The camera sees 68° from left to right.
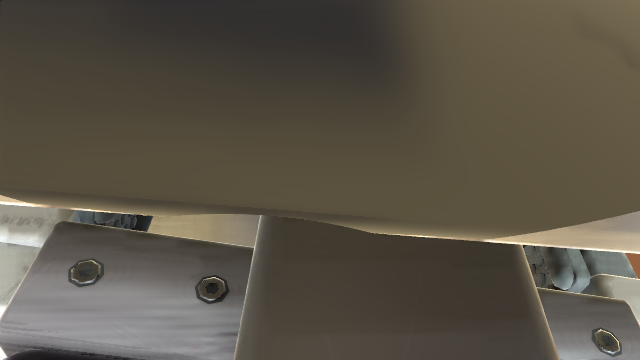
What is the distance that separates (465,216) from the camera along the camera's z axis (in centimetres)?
2.2

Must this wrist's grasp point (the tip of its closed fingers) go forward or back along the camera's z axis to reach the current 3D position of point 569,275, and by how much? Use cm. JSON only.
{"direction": "back", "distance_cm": 5.8}

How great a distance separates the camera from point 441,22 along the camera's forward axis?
0.094 feet

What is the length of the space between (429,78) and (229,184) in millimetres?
13

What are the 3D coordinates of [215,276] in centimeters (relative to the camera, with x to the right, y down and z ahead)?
(-1.5, 1.4, 7.0)

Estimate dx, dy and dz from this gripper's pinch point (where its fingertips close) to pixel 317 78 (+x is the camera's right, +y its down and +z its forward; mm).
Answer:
(-6, 24, -131)

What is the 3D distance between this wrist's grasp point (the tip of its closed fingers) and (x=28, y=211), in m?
0.098

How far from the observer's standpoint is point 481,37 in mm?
28

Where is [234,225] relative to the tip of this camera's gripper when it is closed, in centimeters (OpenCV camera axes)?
(-4.4, 4.9, 5.4)

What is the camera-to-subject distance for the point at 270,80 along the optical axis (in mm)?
24

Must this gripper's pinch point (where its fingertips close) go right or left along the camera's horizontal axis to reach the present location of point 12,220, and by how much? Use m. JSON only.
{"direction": "left", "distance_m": 0.059}

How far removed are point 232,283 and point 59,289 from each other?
23 mm

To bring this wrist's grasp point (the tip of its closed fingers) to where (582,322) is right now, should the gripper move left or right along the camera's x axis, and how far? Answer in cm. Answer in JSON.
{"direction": "right", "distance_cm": 3.6}

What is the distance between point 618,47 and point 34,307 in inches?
2.75

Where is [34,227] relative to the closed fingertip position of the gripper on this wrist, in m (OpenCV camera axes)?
(-0.055, 0.037, -0.075)

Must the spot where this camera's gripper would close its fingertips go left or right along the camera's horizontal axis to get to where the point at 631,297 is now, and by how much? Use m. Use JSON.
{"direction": "right", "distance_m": 0.054}

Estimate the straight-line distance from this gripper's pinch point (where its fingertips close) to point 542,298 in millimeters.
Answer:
96

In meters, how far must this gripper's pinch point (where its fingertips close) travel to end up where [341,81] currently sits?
0.133
